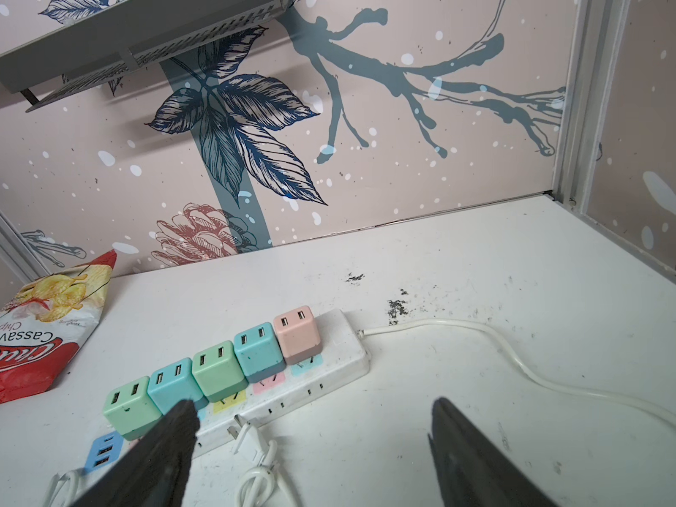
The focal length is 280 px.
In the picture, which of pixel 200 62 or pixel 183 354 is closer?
pixel 183 354

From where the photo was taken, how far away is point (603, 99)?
45.0cm

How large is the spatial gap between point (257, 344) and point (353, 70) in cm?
43.6

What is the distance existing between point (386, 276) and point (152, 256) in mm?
573

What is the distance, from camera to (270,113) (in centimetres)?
51.0

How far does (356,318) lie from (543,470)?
212 millimetres

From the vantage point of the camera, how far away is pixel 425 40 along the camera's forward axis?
45.3cm

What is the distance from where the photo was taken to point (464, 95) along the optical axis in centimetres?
49.0

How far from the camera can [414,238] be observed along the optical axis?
0.502 metres

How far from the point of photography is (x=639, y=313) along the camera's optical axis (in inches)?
12.13

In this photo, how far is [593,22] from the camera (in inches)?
16.45

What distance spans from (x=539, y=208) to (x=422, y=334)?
319 millimetres

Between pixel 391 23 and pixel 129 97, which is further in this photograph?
pixel 129 97

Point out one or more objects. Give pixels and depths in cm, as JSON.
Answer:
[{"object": "long strip", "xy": [342, 340], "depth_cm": 31.3}]

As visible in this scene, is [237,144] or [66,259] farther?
[66,259]

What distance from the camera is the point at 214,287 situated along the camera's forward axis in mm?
509

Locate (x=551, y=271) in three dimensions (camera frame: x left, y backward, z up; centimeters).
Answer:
(-26.1, -37.6, -2.1)

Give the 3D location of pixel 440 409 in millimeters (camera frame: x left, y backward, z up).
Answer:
(-31, -91, -45)
